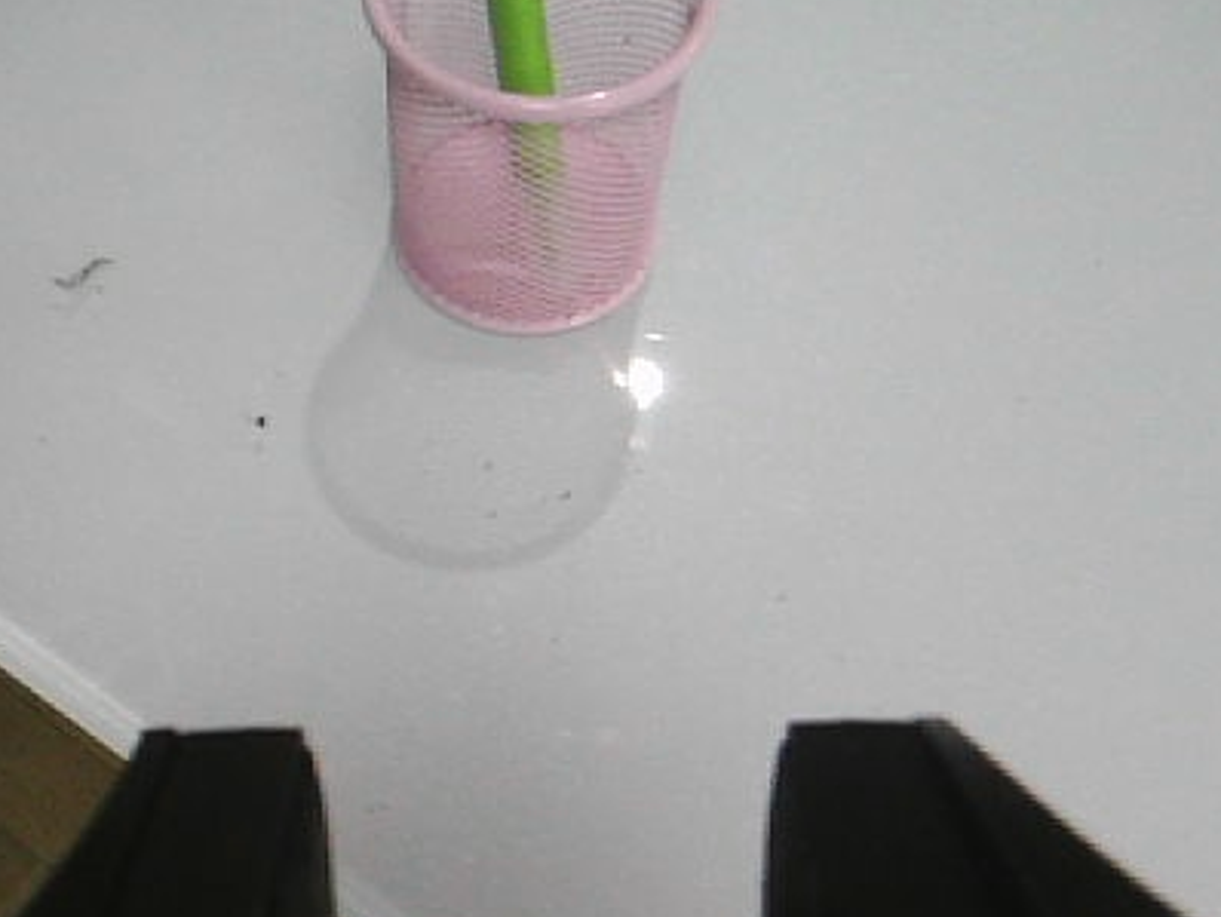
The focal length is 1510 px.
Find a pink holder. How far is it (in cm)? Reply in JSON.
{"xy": [526, 197], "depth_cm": 38.9}
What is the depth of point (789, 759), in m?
0.107
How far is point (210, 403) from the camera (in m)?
0.428
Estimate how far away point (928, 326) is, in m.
0.451
